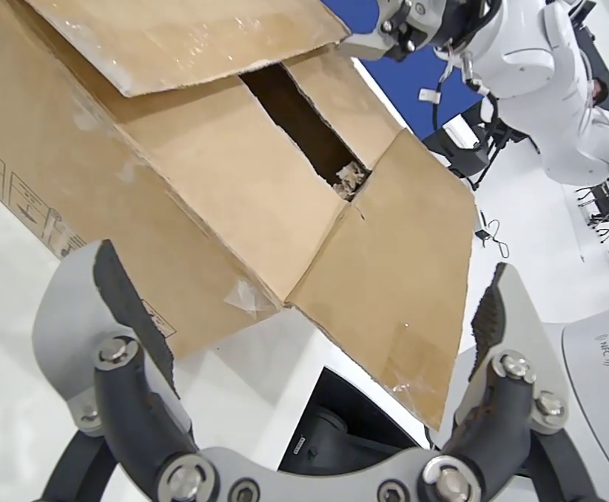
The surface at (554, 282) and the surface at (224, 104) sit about 4.242 metres from each other.
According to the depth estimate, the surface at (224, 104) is 0.216 metres from the camera.
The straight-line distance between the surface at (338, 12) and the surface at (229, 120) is 1.047 metres.
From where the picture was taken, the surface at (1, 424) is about 0.209 metres away.
